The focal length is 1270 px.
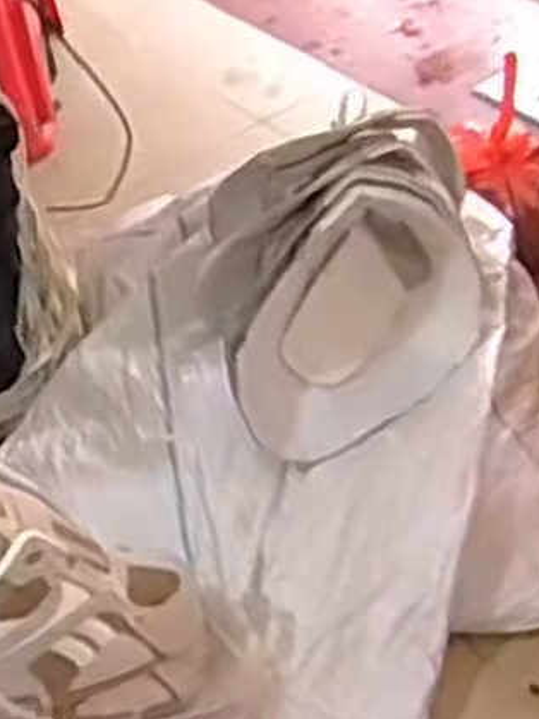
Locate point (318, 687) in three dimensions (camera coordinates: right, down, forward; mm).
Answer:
(39, 260, 1004)

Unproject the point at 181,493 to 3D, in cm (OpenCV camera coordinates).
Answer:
(-7.6, 11.6, 110.0)

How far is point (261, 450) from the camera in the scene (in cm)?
107.9

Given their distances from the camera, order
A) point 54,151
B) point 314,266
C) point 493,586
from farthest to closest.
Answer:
point 54,151
point 314,266
point 493,586

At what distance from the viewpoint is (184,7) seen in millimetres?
1848

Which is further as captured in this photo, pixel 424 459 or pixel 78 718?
pixel 424 459

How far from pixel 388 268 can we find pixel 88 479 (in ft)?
1.099

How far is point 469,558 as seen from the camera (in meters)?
1.011

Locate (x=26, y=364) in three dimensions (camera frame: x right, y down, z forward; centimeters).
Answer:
(-23.8, 0.5, 125.3)

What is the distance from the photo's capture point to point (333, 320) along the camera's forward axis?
3.721 feet

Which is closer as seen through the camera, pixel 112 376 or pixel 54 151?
pixel 112 376

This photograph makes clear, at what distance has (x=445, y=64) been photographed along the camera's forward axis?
1731 millimetres

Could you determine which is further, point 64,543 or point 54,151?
point 54,151

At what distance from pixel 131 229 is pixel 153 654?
0.508 meters

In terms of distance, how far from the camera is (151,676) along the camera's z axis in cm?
93.4

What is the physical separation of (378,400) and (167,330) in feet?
0.721

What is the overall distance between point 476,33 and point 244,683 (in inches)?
43.64

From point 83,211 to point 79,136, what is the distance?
0.155 metres

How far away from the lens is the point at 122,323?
124.6 cm

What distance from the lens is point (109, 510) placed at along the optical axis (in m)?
1.106

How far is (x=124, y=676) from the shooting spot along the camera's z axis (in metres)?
0.911

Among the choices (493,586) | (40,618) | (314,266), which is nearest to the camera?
(40,618)

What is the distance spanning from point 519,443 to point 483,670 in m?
0.209
